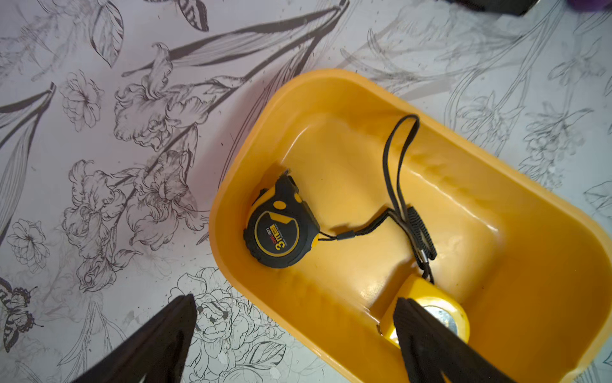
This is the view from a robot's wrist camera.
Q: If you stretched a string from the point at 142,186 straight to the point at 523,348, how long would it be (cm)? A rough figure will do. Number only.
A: 36
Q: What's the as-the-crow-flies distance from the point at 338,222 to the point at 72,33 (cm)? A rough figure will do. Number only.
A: 37
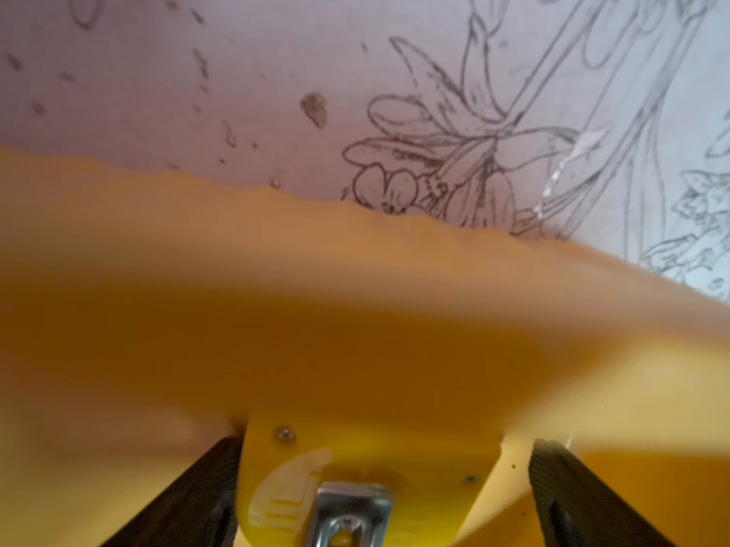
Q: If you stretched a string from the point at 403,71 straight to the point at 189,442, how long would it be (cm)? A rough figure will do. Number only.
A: 10
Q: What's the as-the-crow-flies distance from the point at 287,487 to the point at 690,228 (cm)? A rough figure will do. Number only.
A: 12
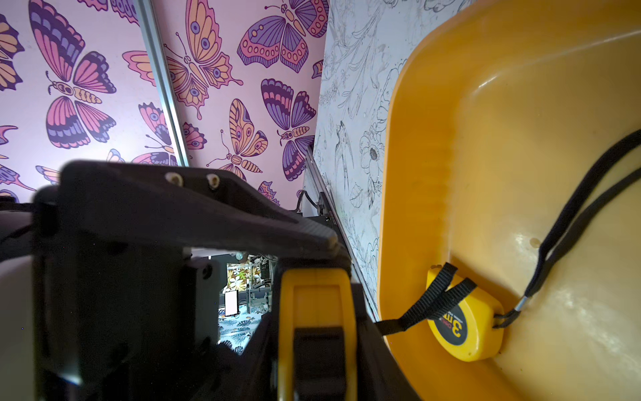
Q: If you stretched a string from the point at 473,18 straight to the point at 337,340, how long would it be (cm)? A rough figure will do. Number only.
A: 16
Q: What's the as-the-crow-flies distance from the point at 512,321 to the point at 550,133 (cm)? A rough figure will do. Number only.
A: 12
